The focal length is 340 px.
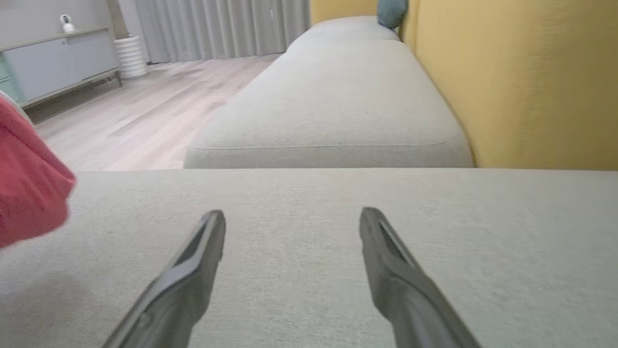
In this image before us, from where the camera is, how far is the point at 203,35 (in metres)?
3.73

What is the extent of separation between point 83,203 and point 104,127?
1.82m

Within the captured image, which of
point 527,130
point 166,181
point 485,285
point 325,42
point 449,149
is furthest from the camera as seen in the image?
point 325,42

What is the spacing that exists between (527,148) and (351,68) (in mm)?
585

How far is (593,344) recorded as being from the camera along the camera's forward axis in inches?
7.91

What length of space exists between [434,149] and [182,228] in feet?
1.46

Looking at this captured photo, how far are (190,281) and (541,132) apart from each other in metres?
0.56

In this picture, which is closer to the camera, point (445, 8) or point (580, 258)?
point (580, 258)

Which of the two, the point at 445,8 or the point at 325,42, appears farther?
the point at 325,42

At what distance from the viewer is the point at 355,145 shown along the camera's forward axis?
60.6 centimetres

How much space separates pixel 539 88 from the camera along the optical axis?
478mm

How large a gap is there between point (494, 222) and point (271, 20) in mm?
3728

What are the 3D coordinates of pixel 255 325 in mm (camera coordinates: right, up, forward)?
(-37, -106, 225)

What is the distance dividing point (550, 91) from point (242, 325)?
1.631ft

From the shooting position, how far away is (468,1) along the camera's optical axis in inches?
29.07

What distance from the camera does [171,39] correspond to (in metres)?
3.79

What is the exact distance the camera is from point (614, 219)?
30.8cm

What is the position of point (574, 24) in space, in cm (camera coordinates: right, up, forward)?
(32.7, 18.3, 43.0)

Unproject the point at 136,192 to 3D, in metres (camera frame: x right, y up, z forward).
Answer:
(-0.225, -0.023, 0.422)

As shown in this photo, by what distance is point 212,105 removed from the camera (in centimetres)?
216.8

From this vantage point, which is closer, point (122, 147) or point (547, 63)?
point (547, 63)

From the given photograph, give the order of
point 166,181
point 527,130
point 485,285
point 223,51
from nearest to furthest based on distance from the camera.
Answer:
point 485,285 < point 166,181 < point 527,130 < point 223,51

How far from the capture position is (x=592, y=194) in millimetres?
350
